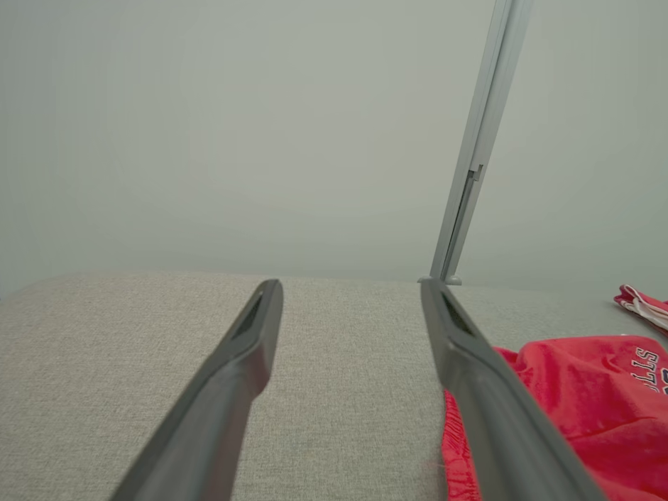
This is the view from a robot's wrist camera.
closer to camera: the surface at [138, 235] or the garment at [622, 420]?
The garment at [622, 420], it seems.
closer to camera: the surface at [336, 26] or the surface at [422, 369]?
The surface at [422, 369], it seems.
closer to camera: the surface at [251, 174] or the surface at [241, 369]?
The surface at [241, 369], it seems.
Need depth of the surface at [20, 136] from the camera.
Maybe 64.7 centimetres.
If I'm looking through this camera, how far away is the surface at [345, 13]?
About 59.9 centimetres.
